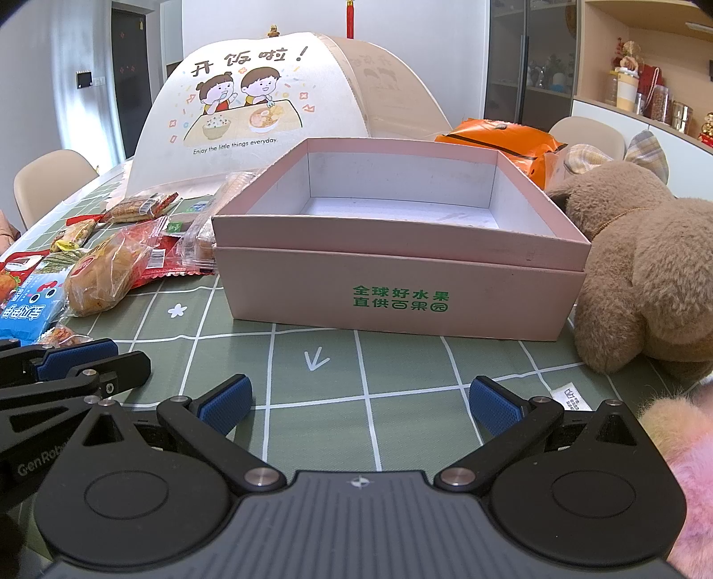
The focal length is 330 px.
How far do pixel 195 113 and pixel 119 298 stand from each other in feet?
1.03

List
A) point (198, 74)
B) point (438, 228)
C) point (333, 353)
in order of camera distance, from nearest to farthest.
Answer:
point (438, 228), point (333, 353), point (198, 74)

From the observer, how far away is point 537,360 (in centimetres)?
16.4

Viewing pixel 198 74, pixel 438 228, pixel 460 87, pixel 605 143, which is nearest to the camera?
pixel 438 228

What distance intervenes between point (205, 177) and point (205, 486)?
41.6cm

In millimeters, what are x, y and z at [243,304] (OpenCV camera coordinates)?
(-68, 3, 185)

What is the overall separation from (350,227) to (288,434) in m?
0.10

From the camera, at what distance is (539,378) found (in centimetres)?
15.4

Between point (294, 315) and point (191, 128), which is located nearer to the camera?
point (294, 315)

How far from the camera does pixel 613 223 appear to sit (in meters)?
0.16

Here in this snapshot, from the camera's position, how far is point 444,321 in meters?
0.17

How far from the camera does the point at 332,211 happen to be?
30.7 centimetres

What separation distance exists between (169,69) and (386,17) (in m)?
3.14

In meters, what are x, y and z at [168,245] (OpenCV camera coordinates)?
(-0.159, -0.045, 0.240)

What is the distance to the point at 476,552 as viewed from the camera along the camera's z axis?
0.04 m

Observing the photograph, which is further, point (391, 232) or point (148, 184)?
point (148, 184)

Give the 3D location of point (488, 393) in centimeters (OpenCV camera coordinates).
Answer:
(4.6, 3.4, 11.1)

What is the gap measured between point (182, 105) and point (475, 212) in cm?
41.7

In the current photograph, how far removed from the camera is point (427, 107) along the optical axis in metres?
0.58

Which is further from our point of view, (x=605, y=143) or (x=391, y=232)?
(x=605, y=143)

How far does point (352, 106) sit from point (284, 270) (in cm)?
31.3

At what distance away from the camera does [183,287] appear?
0.720 ft

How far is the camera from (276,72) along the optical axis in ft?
1.21
